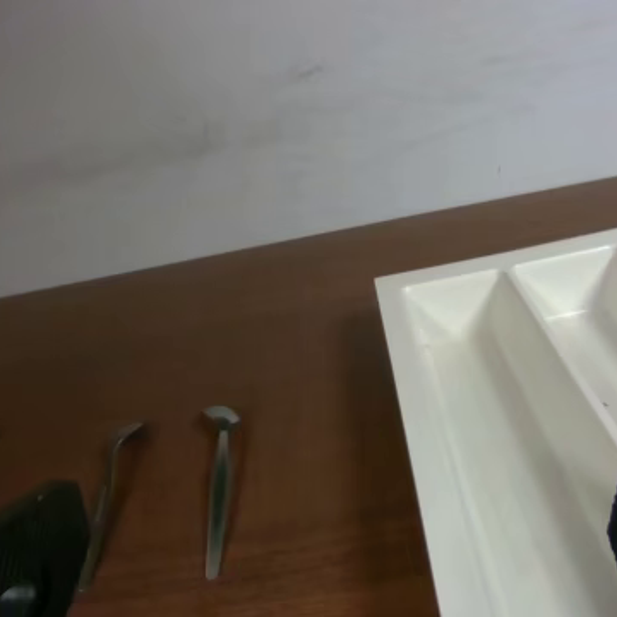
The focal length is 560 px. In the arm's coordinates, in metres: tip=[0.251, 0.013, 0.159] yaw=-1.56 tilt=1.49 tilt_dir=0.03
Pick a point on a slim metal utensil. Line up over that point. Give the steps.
Slim metal utensil: at (223, 417)
Spot straight below the gripper: below the image
Gap right in the image ≈ -0.126 m
Gap up in the image ≈ 0.229 m
Image right, in the arm's axes = (cos(yaw), sin(yaw)) = (cos(-1.56), sin(-1.56)) = (0.011, -1.000)
Image up, in the arm's axes = (-sin(yaw), cos(yaw)) = (1.000, 0.011)
Move = gap right · image right + gap up · image up = -0.126 · (0.011, -1.000) + 0.229 · (1.000, 0.011) = (0.228, 0.129) m
Goal = tip + move = (0.251, 0.013) + (0.228, 0.129) = (0.479, 0.142) m
Distance to move = √(0.228² + 0.129²) = 0.262 m
Lined up to begin with (within 0.02 m)? 0.262 ≥ 0.02, so no
